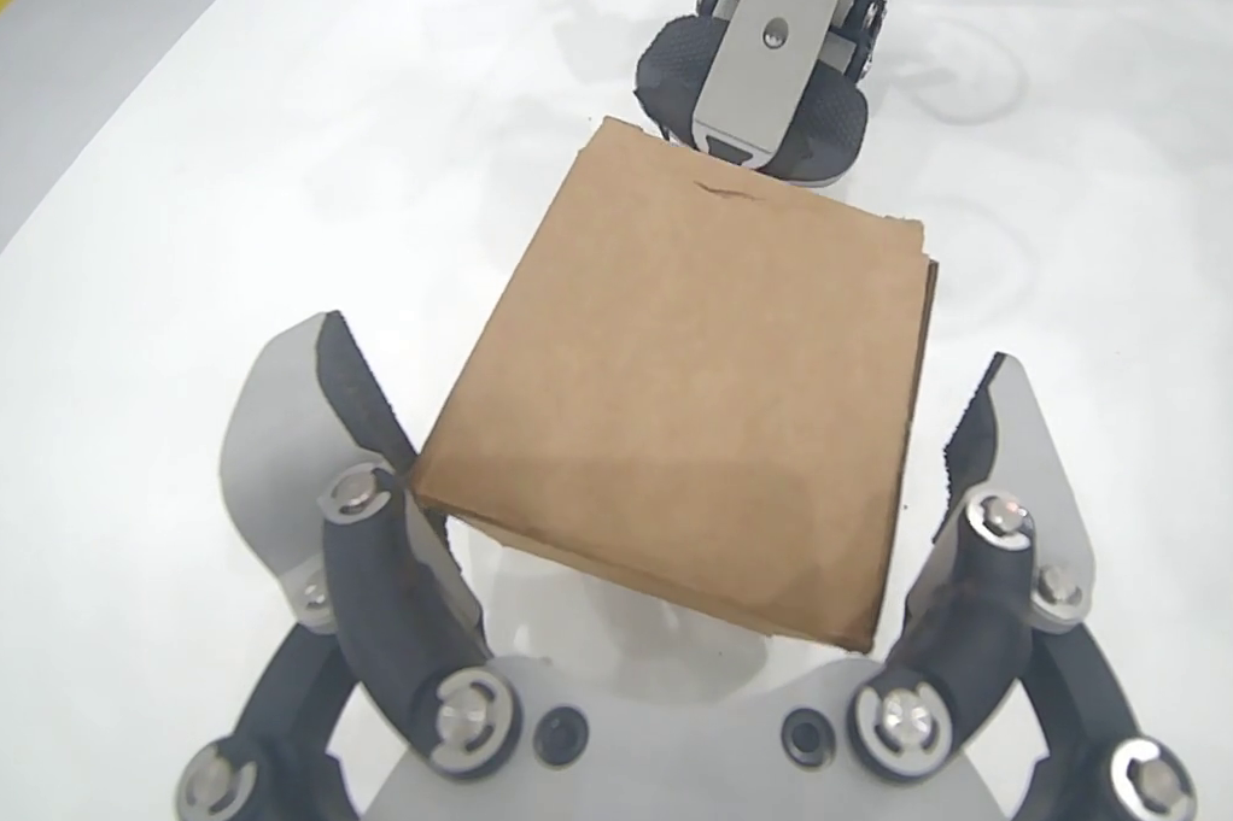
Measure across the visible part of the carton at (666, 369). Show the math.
Real size ≈ 8.2 cm
Edges: (493, 311), (906, 450)
Size in the image = √((906 - 493)² + (450 - 311)²) = 436 px
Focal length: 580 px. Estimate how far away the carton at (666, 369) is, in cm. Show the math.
Distance = focal length · real size / size in the image = 580 · 8.2 / 436 = 10.9 cm
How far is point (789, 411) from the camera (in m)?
0.11
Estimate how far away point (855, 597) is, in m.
0.09
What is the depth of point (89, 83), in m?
1.03
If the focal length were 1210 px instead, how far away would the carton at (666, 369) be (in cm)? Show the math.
Distance = focal length · real size / size in the image = 1210 · 8.2 / 436 = 22.8 cm
